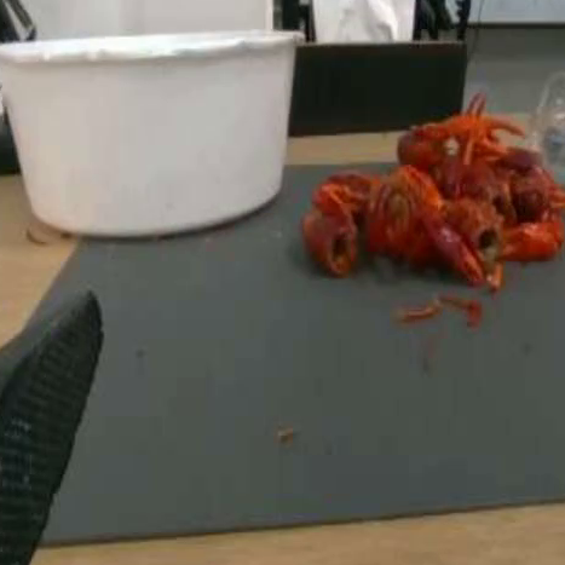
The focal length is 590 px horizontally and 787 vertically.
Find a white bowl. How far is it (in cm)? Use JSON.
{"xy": [145, 133], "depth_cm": 35.3}
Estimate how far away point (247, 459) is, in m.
0.20
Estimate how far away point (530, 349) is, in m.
0.26
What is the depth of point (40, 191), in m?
0.39
